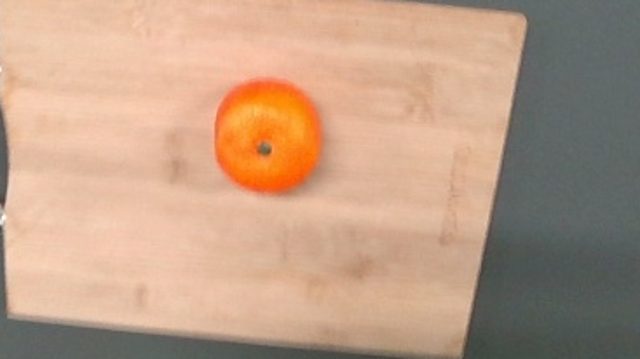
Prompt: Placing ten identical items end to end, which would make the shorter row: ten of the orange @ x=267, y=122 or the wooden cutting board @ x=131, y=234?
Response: the orange

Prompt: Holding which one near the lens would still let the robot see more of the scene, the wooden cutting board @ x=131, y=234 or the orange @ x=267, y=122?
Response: the orange

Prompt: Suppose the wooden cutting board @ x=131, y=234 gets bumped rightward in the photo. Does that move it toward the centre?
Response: yes

